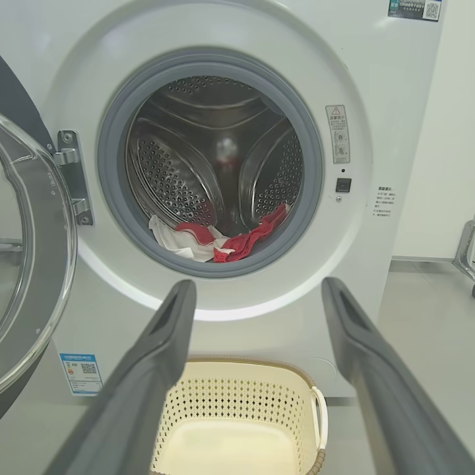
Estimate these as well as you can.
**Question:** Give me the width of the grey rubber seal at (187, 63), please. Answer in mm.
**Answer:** 321 mm

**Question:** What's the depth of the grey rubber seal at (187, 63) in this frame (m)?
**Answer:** 0.411 m

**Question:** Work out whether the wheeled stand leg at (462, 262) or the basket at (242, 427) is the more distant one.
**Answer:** The wheeled stand leg

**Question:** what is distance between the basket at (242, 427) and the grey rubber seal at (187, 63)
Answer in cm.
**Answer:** 61.7 cm

